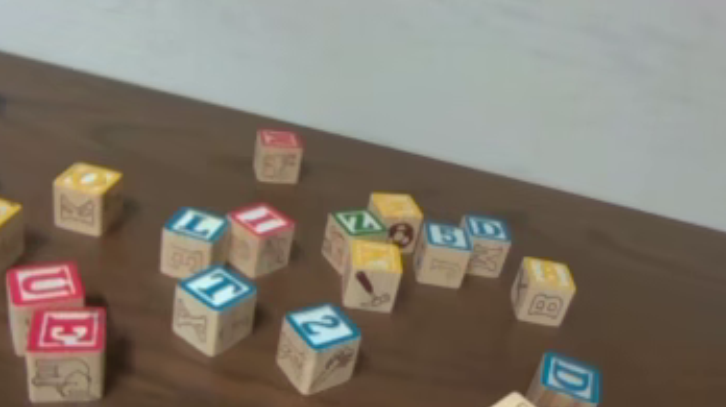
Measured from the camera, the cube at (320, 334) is 0.333 m away.
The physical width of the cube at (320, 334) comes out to 0.040 m.
